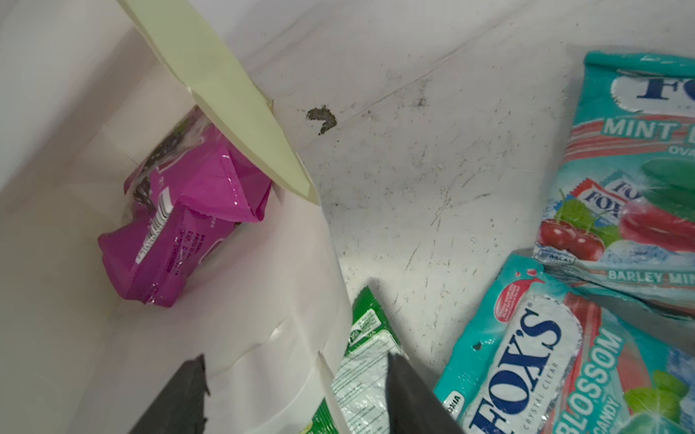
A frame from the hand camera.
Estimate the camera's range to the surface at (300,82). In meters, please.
0.332 m
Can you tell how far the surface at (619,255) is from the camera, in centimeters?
23.7 cm
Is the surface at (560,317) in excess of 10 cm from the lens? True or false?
True
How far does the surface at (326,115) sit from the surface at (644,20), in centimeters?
23.9 cm
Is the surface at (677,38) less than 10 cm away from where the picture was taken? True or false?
False
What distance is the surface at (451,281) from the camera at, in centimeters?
27.4 cm
